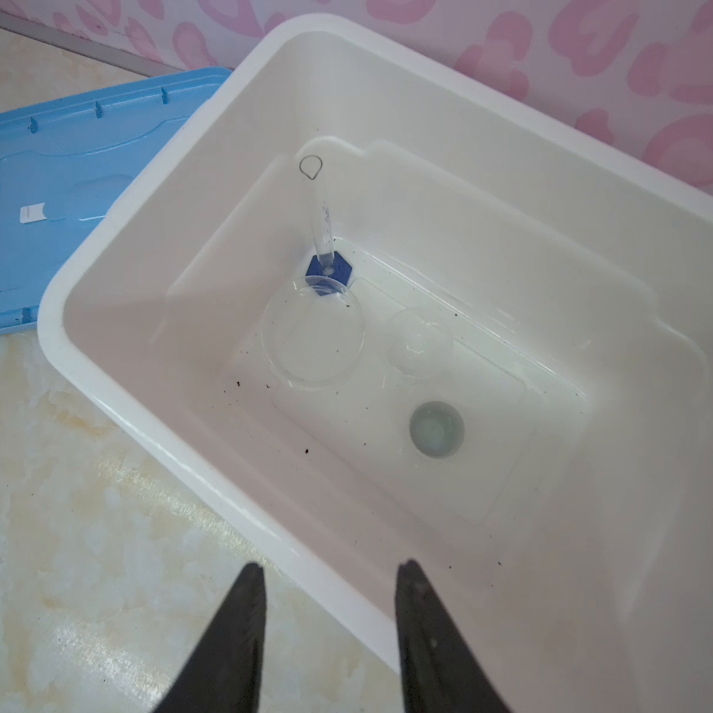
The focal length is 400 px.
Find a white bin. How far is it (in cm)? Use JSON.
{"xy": [676, 350], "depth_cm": 24.1}
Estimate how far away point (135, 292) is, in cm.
22.8
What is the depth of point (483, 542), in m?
0.306
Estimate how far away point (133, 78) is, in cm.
46.2
